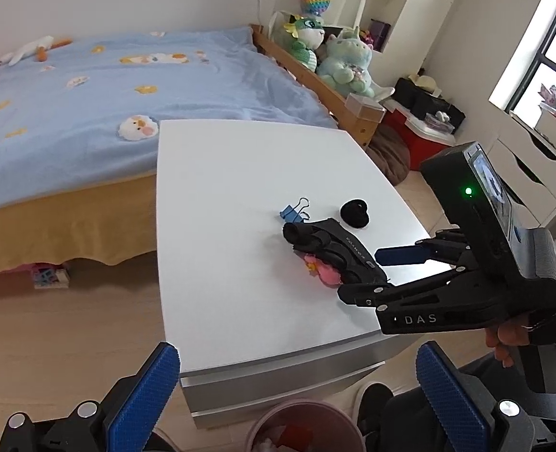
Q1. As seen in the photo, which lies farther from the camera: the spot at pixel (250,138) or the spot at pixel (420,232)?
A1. spot at pixel (250,138)

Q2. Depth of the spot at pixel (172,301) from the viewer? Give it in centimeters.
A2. 22.4

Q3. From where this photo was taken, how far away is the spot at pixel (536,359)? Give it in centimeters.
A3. 13.5

